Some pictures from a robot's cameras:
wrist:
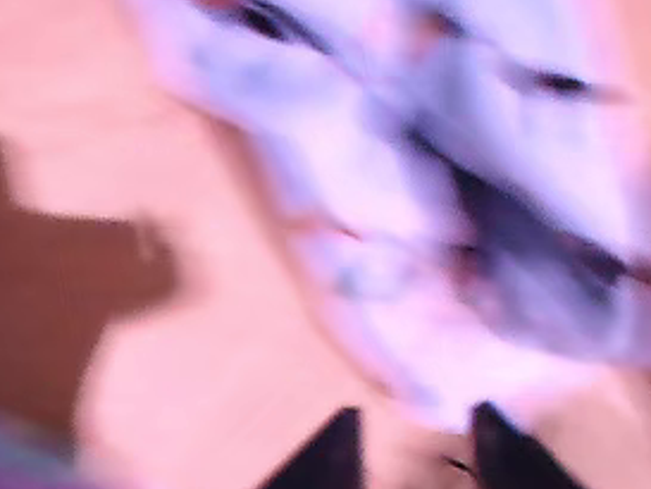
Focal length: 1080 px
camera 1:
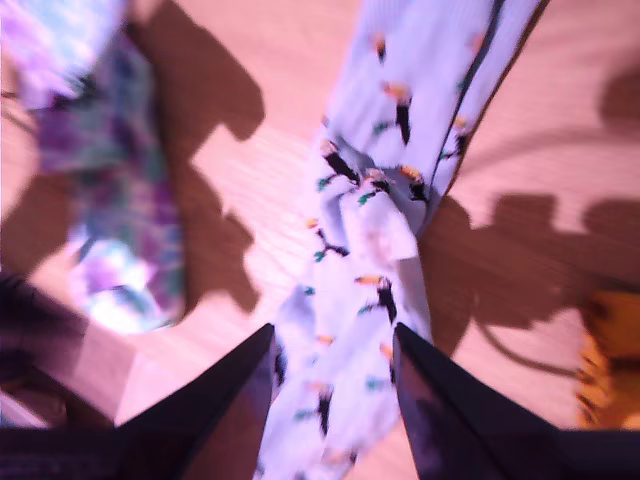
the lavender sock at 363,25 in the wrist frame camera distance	8.5 inches
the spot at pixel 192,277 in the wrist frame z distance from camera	8.9 inches
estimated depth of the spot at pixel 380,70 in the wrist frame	8.6 inches
